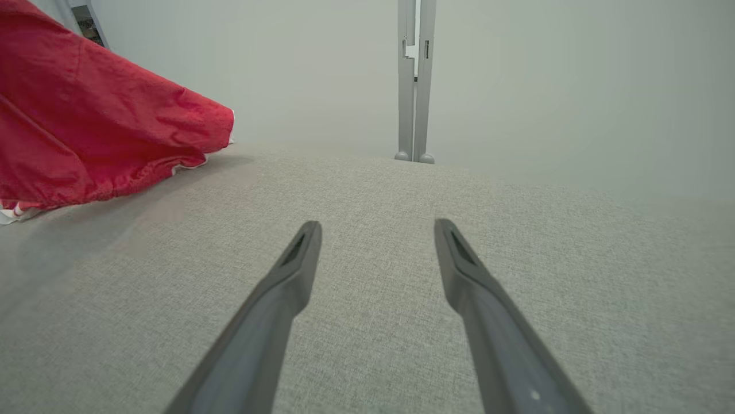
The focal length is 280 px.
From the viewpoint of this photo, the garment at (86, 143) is 12 in away.
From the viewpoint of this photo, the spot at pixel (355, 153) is 32 in away.
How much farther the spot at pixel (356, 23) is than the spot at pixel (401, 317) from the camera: 17 in.
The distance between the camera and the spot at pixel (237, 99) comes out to 34 in.
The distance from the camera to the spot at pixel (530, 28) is 21 in.
